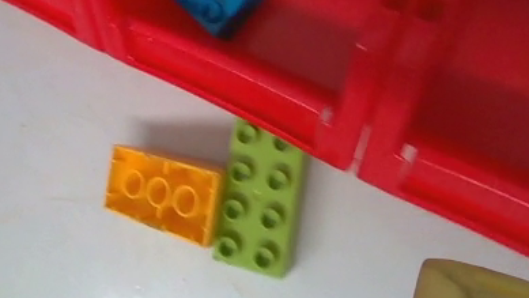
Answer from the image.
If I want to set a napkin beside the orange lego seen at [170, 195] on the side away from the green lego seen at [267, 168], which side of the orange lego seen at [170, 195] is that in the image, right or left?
left

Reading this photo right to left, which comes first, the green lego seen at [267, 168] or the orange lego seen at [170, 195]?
the green lego

